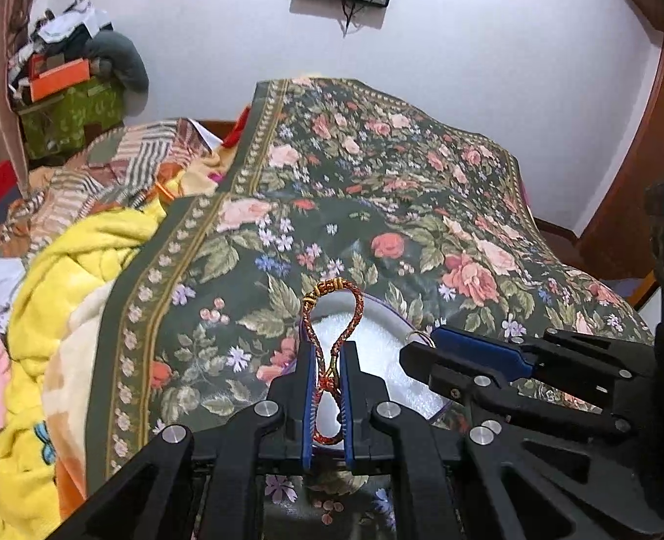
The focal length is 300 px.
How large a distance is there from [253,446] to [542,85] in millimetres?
1902

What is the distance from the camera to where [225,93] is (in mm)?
1214

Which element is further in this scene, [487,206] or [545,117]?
[545,117]

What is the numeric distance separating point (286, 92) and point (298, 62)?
0.85 metres

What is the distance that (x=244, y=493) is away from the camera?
48 mm

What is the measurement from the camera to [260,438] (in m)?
0.07

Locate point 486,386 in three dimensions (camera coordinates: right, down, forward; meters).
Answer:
(0.058, 0.043, 0.096)

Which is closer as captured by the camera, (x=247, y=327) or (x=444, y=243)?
(x=247, y=327)

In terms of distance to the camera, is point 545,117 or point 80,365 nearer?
point 80,365

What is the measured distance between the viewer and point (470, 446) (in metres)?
0.06

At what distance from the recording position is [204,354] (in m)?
0.16

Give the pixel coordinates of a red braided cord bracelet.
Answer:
(332,322)

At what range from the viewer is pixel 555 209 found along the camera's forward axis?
5.602 ft

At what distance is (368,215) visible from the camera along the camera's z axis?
10.69 inches

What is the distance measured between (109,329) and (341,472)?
0.18 meters

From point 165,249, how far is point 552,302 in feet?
1.21

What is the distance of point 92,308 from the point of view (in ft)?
0.59

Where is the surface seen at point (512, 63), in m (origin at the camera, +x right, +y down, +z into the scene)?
(0.923, -1.064, 1.061)
